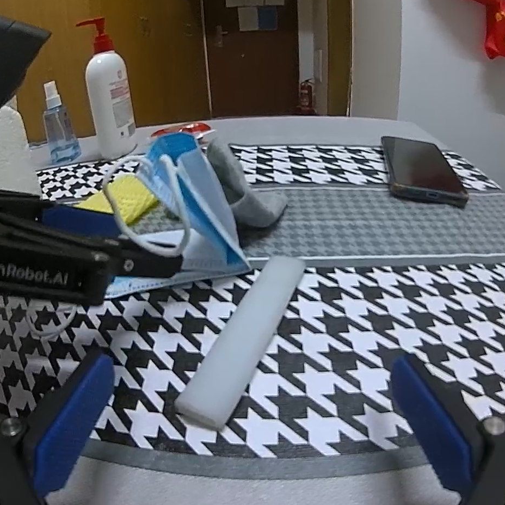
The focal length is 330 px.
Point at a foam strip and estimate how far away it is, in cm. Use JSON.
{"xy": [210, 398], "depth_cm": 12.4}
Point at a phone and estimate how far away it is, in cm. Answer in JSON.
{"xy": [421, 174], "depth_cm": 28.8}
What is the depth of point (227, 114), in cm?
368.0
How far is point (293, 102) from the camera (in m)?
3.55
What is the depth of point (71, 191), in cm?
33.6
